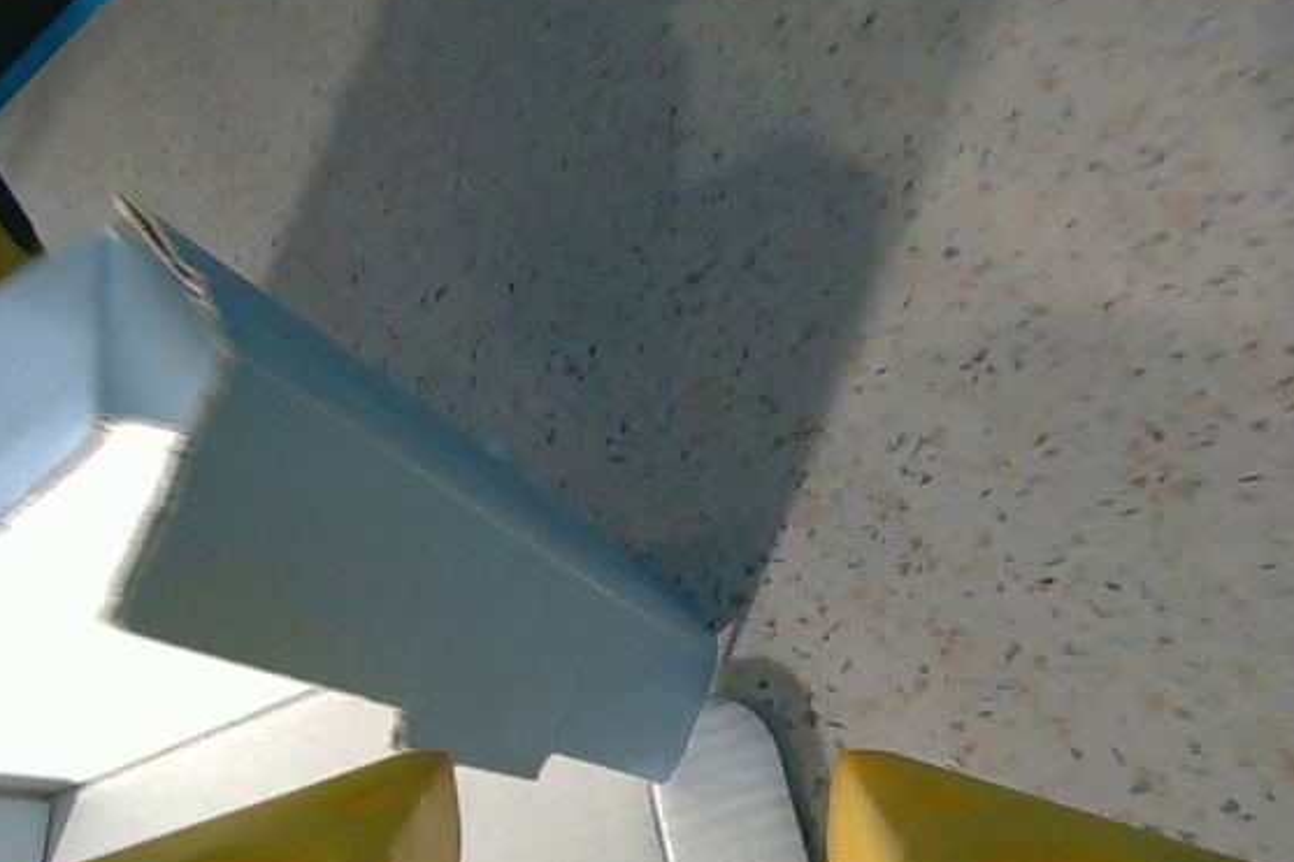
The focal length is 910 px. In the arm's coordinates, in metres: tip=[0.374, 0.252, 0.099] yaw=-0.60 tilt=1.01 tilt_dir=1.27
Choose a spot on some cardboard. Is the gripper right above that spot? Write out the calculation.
Cardboard: at (333, 542)
Spot straight below the gripper: (846, 854)
Gap right in the picture ≈ -0.027 m
Gap up in the picture ≈ 0.026 m
Picture right, in the arm's axes = (cos(yaw), sin(yaw)) = (cos(-0.60), sin(-0.60)) = (0.825, -0.565)
Picture up, in the arm's axes = (-sin(yaw), cos(yaw)) = (0.565, 0.825)
Move = gap right × picture right + gap up × picture up = -0.027 × (0.825, -0.565) + 0.026 × (0.565, 0.825) = (-0.008, 0.037) m
New position = tip + move = (0.374, 0.252) + (-0.008, 0.037) = (0.366, 0.289) m
Distance to move = √((-0.008)² + 0.037²) = 0.038 m
Lined up (within 0.02 m)? 0.038 ≥ 0.02, so no
